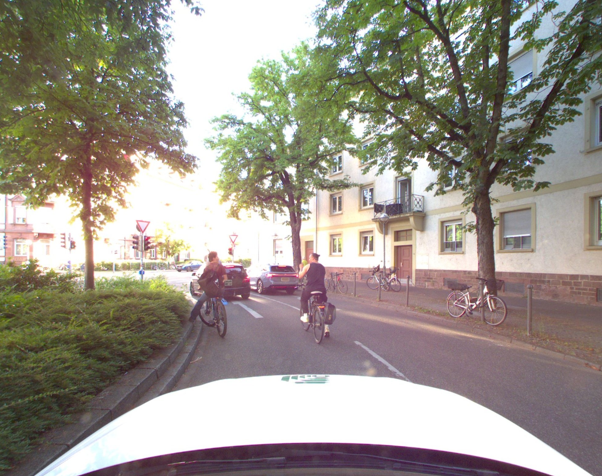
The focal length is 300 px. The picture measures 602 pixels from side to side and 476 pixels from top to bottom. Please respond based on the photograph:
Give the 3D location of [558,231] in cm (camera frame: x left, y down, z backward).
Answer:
(-883, -22, -1021)

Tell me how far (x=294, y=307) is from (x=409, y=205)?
39.6 feet

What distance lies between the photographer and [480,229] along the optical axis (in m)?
9.05

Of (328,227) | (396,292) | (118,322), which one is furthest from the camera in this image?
(328,227)

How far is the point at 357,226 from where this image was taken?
2056cm

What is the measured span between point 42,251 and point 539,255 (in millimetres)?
46728

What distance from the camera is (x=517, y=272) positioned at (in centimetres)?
1135

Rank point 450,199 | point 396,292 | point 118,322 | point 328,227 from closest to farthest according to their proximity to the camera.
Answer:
point 118,322
point 396,292
point 450,199
point 328,227

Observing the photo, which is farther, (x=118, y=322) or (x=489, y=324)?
(x=489, y=324)

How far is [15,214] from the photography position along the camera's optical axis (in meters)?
34.8

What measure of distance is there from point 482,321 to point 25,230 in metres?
45.8

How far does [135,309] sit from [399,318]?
6.44 m

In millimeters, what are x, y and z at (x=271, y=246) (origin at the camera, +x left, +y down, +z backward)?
(2807, 790, -27796)

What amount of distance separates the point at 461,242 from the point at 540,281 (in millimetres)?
3868

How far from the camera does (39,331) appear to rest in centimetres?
333

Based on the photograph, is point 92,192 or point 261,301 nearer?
point 92,192

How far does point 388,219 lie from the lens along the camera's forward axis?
17.2 meters

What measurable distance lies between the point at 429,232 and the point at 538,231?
204 inches

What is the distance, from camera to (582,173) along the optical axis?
9.70m

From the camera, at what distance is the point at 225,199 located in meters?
19.4

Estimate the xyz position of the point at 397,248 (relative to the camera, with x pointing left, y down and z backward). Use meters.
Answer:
(-5.81, 0.64, -17.82)

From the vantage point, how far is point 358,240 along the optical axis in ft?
66.9

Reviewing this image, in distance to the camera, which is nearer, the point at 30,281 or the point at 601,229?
the point at 30,281
